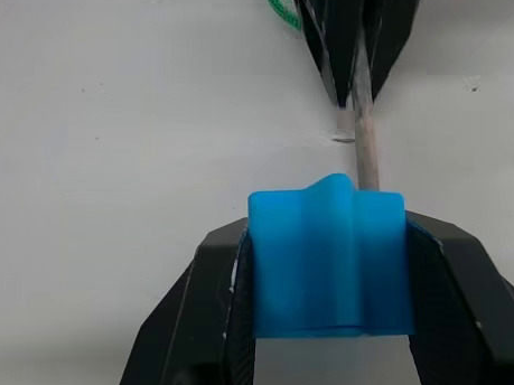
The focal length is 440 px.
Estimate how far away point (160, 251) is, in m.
0.104
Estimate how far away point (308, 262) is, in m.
0.082
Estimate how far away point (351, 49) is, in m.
0.094
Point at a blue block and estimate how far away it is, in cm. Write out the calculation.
Position in the image: (330, 261)
Edges: (325, 176), (334, 336)
Size in pixels = √((334 − 325)² + (336 − 176)²) = 160 px
Physical size ≈ 3.0 cm
Depth = focal length × physical size ÷ size in pixels = 440 × 3.0 ÷ 160 = 8.2 cm
